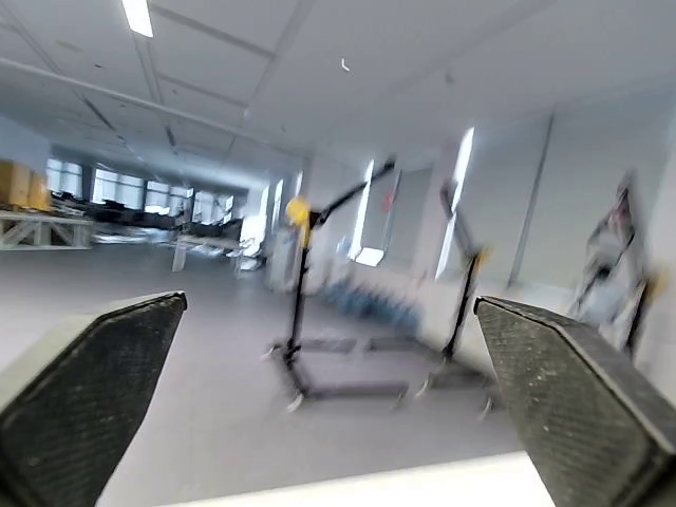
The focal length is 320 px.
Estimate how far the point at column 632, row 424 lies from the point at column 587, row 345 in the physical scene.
about 1.6 centimetres

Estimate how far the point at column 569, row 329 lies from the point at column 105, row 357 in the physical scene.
about 9.2 centimetres

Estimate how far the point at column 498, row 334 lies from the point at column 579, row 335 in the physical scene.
about 2.3 centimetres

